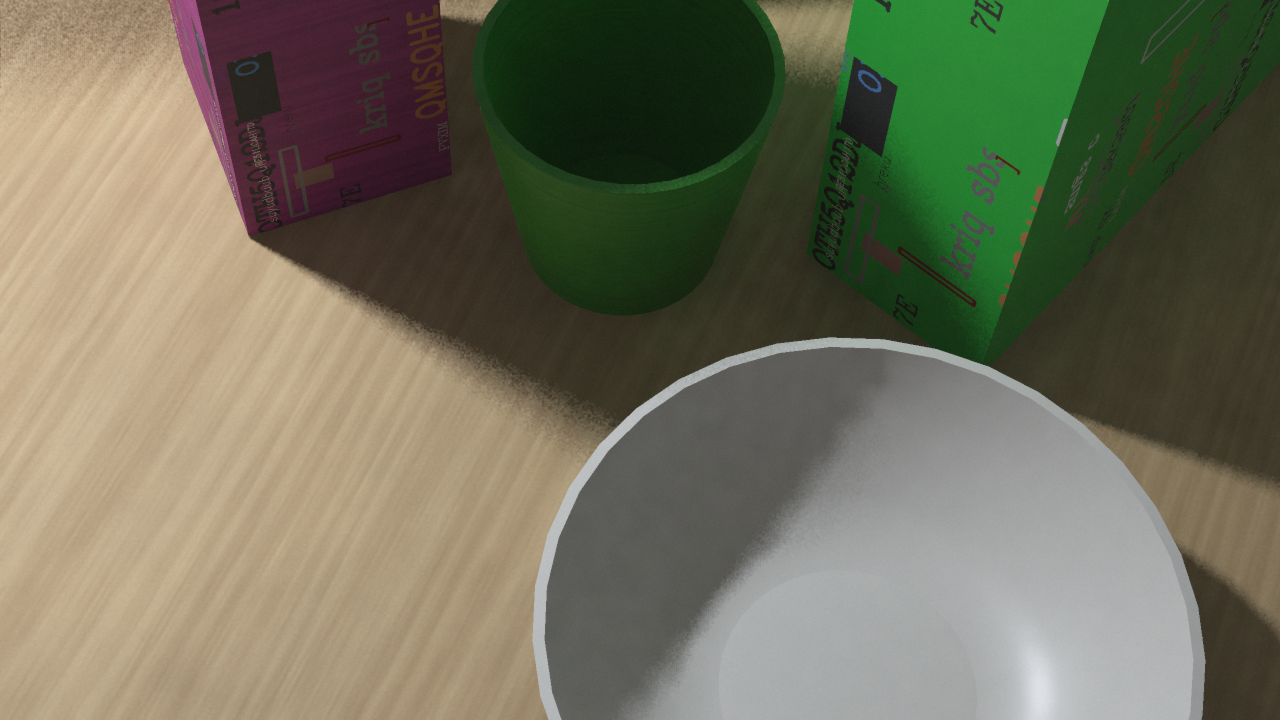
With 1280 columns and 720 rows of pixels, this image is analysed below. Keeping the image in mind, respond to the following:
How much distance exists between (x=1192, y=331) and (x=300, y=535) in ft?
0.891

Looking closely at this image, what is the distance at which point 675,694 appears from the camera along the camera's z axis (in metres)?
0.544

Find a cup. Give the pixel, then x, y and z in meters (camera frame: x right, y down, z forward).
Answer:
(626, 127), at (-0.004, -0.072, 0.630)

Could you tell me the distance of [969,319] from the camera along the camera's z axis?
58.6 centimetres

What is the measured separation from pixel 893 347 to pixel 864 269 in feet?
0.191

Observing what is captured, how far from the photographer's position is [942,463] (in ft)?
1.858

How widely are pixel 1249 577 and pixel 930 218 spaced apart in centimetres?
13.6

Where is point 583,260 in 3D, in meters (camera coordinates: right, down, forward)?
(-0.016, -0.028, 0.581)

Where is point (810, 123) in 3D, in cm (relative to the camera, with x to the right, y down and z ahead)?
(5.4, -7.5, 65.2)

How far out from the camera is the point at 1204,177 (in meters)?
0.647

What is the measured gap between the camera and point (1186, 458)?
0.594m

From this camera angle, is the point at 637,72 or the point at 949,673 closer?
the point at 949,673

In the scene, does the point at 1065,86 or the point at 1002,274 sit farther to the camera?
the point at 1002,274

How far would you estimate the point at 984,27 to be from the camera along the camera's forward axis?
497 mm

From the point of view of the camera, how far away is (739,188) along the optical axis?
0.569 metres

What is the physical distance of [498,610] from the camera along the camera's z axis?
0.561 m

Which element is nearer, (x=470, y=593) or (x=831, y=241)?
(x=470, y=593)

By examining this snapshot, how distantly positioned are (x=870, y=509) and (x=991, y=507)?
0.110 ft
